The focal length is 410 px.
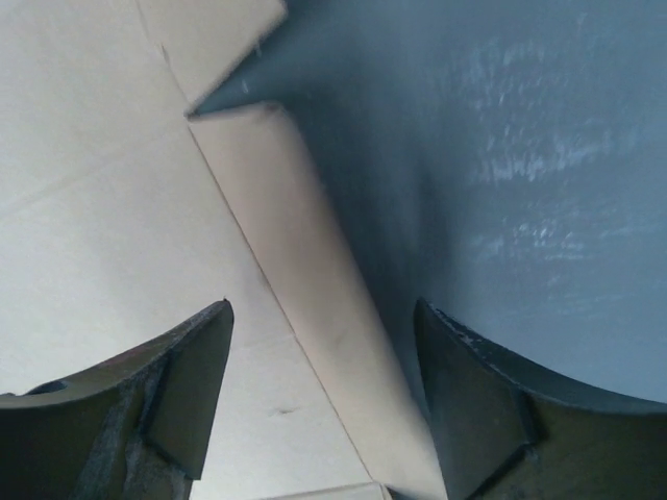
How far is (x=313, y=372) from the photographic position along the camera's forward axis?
17.9 cm

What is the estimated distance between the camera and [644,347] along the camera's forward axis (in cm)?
15.0

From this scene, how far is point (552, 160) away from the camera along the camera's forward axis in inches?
5.24

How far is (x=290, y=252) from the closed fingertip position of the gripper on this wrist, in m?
0.027

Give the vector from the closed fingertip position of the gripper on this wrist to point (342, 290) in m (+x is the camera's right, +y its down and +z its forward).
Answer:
(0.007, -0.006, 0.014)

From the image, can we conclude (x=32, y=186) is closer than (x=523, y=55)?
No

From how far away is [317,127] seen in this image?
142mm

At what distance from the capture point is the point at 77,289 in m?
0.185

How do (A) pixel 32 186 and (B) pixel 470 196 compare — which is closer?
(B) pixel 470 196

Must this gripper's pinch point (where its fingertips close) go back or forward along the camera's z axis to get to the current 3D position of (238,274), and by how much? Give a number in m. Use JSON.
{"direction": "forward", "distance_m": 0.019}

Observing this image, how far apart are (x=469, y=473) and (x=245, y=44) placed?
0.143 metres

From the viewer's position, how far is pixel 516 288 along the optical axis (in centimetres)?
15.0

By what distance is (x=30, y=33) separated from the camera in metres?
0.148

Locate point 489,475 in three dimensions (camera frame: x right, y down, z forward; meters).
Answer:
(0.032, 0.046, 0.084)

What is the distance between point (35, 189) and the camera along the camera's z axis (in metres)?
0.170

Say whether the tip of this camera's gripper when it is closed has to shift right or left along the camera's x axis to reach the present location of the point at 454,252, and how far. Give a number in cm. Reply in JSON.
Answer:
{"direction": "right", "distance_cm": 4.8}

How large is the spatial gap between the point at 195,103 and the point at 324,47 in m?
0.051

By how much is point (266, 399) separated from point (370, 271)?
3.24 inches

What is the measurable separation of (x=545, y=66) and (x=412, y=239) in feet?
0.226

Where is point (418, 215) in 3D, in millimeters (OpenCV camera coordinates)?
(31, -14, 147)

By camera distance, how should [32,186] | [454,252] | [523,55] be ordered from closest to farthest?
[523,55] → [454,252] → [32,186]

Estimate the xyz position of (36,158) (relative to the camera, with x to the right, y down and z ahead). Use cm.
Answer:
(-12.1, -3.9, 16.5)

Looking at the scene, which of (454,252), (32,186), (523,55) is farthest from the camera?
(32,186)

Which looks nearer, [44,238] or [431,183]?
[431,183]

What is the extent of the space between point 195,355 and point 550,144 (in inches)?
4.99

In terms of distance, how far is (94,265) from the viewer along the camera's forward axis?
0.588 ft

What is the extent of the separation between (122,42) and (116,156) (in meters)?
0.042
